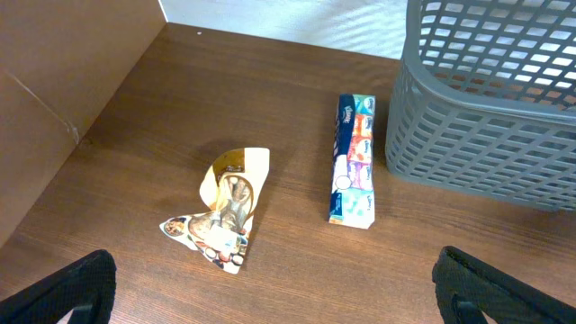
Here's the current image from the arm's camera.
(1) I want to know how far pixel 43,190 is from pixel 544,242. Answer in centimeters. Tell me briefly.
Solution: The distance of pixel 43,190 from pixel 544,242 is about 93.0 centimetres.
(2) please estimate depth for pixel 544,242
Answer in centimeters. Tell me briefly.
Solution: The distance between the lens and pixel 544,242 is 50.4 centimetres.
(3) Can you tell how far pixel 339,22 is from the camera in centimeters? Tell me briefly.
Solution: Pixel 339,22 has a depth from the camera of 69.0 centimetres.
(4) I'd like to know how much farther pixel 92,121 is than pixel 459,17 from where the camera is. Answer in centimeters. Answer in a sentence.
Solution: The difference in camera distance, pixel 92,121 minus pixel 459,17, is 12.4 centimetres.
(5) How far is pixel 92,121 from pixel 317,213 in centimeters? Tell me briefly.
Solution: The distance from pixel 92,121 to pixel 317,213 is 53.1 centimetres.
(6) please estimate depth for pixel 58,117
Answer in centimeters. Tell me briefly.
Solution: The camera's distance to pixel 58,117 comes out to 55.9 centimetres.
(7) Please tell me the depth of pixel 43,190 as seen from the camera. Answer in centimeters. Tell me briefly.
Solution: In camera coordinates, pixel 43,190 has a depth of 56.3 centimetres.
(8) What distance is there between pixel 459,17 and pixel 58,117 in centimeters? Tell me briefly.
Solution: Pixel 459,17 and pixel 58,117 sit about 77.2 centimetres from each other.
